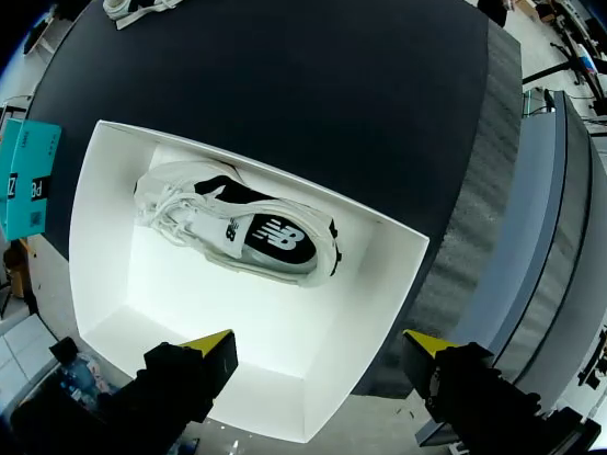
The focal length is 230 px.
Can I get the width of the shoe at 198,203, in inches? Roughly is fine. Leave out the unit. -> 4
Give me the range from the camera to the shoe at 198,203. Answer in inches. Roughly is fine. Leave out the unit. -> 9
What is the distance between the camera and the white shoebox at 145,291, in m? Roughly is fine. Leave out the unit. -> 0.32
